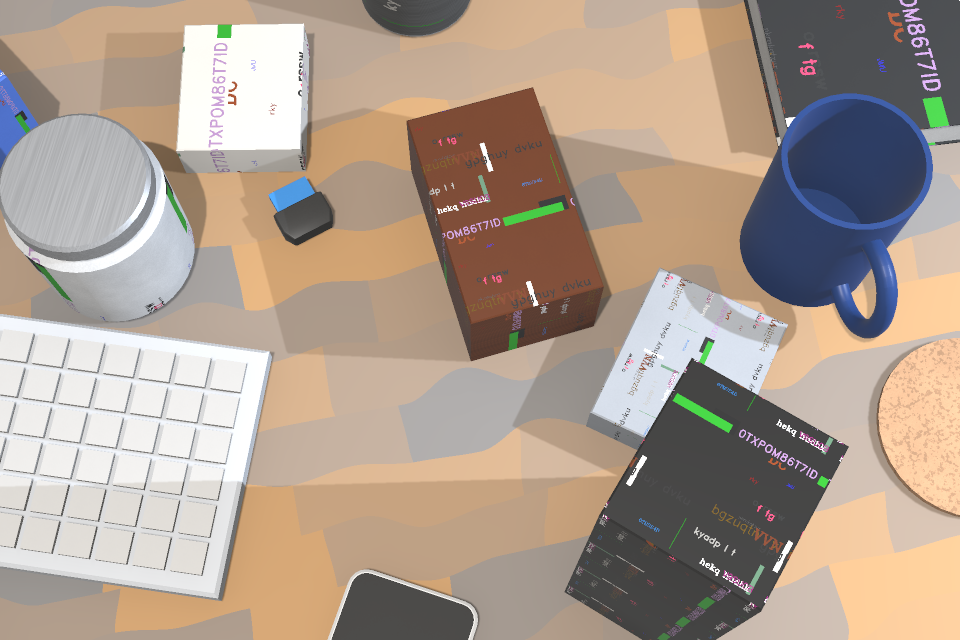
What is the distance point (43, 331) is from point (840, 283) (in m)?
0.42

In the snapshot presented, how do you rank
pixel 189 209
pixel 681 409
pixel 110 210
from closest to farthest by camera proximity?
pixel 681 409 < pixel 110 210 < pixel 189 209

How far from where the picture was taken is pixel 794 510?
1.583 feet

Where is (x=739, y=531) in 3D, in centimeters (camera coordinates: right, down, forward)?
(9.4, 7.6, 48.0)

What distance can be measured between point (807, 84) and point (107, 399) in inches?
16.40

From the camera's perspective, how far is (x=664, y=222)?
0.74 metres

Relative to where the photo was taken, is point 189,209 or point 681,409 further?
point 189,209

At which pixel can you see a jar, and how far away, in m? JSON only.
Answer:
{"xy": [96, 217], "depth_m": 0.632}

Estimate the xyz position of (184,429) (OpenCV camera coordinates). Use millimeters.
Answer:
(-151, 56, 680)

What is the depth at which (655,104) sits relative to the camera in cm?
76.3

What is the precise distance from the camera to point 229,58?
739 mm

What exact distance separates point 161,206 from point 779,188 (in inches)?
11.92

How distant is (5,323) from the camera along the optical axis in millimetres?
702

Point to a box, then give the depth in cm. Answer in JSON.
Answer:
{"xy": [667, 347], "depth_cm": 68.4}

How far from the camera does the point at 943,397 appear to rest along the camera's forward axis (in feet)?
2.30

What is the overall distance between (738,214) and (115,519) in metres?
0.37

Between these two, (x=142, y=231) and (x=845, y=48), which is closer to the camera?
(x=142, y=231)

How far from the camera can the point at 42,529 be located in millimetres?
663

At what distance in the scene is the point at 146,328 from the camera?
0.72 metres
